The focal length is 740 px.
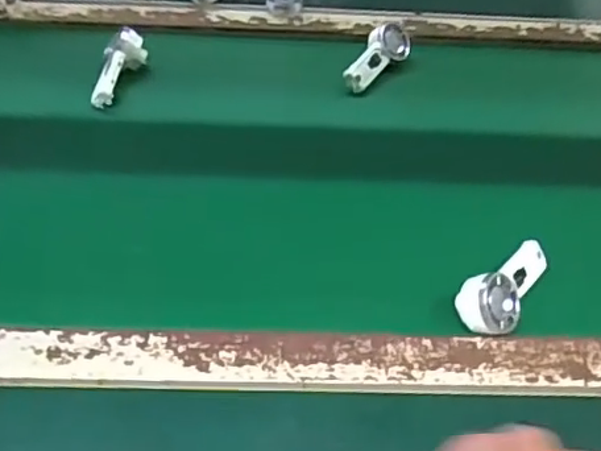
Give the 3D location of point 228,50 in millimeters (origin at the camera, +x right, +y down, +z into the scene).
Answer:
(-71, -174, 741)

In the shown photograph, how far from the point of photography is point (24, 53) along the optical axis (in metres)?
0.724

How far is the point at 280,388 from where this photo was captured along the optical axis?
0.446m

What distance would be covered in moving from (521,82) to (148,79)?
35.9 cm

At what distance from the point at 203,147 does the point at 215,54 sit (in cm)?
10.1

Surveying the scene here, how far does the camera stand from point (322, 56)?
0.740 metres

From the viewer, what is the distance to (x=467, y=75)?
72.3 cm

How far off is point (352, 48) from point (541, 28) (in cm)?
20.7

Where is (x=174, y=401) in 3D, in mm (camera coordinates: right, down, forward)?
(-75, 105, 442)

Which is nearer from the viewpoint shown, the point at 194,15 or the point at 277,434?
the point at 277,434

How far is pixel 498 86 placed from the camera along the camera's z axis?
71.6 centimetres

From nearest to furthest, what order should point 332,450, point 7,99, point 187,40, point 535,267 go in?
point 332,450 < point 535,267 < point 7,99 < point 187,40

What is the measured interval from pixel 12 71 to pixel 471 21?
1.519 ft

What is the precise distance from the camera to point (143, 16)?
2.547ft

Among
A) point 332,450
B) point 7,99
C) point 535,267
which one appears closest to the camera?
point 332,450

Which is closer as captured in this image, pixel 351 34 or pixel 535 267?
pixel 535 267

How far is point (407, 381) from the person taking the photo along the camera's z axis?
17.66 inches

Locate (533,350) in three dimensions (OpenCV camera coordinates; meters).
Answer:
(0.149, 0.080, 0.464)

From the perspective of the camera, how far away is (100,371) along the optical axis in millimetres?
453

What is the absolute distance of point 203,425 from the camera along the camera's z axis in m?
0.433

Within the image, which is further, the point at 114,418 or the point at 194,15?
the point at 194,15

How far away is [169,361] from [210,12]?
44.1cm

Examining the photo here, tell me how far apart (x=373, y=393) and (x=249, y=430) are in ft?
0.254
